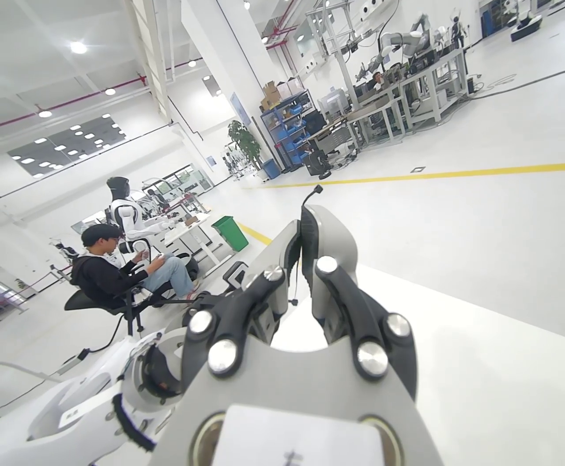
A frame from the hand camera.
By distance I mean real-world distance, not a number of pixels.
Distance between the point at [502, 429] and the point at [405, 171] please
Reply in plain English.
approx 8.0 ft
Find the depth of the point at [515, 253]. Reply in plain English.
It's roughly 3.3 ft from the lens.
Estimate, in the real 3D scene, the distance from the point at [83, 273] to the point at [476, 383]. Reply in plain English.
About 7.4 ft, straight-line.
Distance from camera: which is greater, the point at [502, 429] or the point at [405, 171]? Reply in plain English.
The point at [405, 171] is farther.
